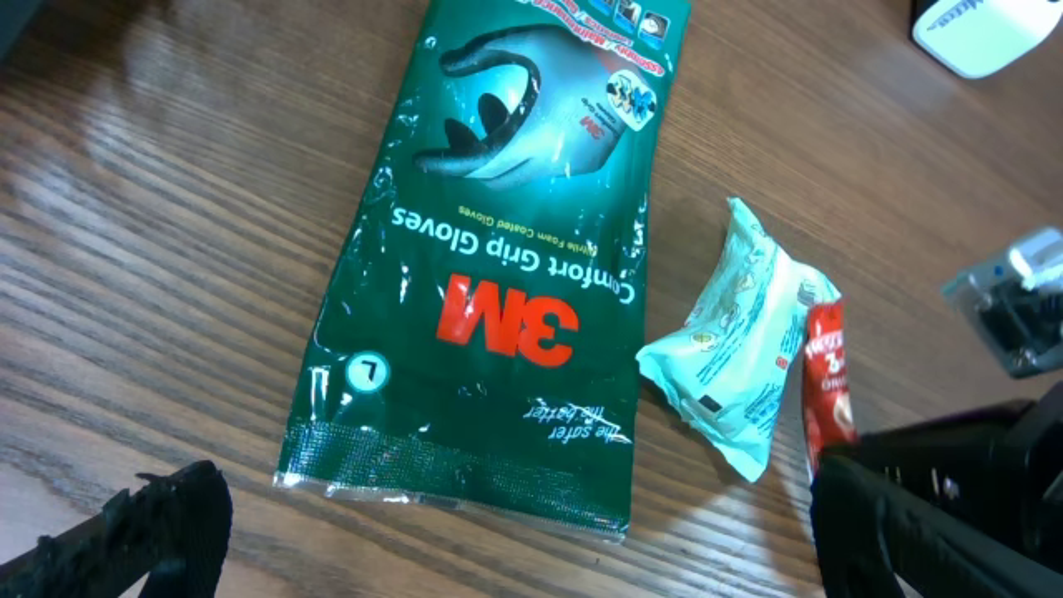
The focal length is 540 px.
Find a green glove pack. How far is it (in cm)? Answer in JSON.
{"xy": [467, 399], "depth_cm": 21.2}
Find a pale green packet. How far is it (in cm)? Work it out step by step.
Location: (718, 364)
Opposite edges: (693, 425), (792, 260)
Size in pixels = √((792 − 693)² + (425 − 260)²) = 192 px
Actual size ≈ 9.4 cm
Depth = focal length × actual size / size in pixels = 540 × 9.4 / 192 = 26.4 cm
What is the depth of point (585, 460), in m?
0.223
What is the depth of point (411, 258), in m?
0.218
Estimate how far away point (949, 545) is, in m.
0.062
